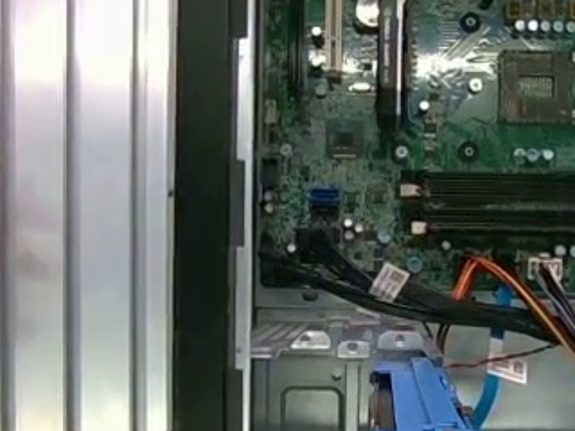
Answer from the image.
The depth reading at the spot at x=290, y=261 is 38.3 centimeters.
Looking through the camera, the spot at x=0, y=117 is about 46.1 centimeters away.
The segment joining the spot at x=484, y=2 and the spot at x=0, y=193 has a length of 31.0 centimeters.
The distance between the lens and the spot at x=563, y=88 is 40.1 centimeters.
